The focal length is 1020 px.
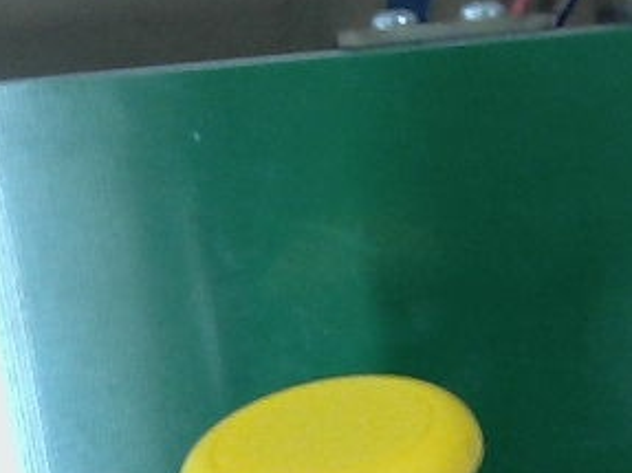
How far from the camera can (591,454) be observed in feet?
0.588

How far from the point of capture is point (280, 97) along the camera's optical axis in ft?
0.558

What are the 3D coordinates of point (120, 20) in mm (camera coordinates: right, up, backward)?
(-45, 49, -239)

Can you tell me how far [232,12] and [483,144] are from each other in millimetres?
89

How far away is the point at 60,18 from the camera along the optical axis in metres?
0.240

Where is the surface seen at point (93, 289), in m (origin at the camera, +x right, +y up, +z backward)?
(-0.039, -0.009, -0.181)

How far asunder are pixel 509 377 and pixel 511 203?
0.031m

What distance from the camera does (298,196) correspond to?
6.90 inches

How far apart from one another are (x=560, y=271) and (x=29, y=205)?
0.301 ft

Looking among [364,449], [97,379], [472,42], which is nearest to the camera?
[364,449]

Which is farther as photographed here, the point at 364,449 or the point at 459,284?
the point at 459,284

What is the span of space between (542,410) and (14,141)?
0.336ft

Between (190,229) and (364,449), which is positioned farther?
(190,229)

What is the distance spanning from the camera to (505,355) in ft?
0.582

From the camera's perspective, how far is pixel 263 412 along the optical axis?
0.157 metres

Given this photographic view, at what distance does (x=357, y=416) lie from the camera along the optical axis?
0.151m

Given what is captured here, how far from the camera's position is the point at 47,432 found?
18.7cm

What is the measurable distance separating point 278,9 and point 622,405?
0.385ft

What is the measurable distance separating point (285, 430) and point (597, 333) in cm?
5.9

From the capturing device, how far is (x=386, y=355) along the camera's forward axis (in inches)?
7.07

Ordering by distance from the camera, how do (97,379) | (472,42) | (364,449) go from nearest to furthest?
(364,449)
(472,42)
(97,379)

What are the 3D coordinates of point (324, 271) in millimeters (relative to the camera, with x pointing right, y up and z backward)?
(2, -6, -178)
